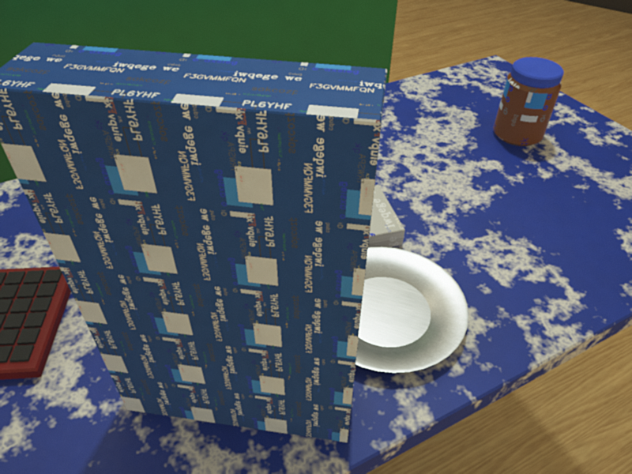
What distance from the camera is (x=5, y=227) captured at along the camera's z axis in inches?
24.58

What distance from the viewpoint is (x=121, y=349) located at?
1.274ft

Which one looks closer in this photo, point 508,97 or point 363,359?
point 363,359

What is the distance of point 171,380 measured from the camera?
1.340 feet

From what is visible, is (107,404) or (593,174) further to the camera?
(593,174)

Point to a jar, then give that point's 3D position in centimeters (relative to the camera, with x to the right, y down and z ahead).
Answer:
[528, 101], at (28.5, -18.2, 70.7)

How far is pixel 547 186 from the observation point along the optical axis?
69.0cm

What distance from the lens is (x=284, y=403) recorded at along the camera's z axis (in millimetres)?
406

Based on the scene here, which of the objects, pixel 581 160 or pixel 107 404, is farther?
pixel 581 160

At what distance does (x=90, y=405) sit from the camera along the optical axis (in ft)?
1.502

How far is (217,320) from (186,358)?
0.059 meters

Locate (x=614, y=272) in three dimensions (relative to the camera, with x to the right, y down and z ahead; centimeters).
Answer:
(32.8, 4.0, 57.9)

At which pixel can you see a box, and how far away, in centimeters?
(205,222), 28.6 centimeters

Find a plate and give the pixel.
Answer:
(408, 312)

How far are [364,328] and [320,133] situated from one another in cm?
31.4

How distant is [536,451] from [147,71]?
4.056 feet

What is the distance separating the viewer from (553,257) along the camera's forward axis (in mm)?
595

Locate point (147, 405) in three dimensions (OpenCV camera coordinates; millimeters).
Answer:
(-142, 142, 443)

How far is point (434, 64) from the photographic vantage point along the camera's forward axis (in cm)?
262.4

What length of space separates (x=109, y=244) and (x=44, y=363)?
24.2 cm
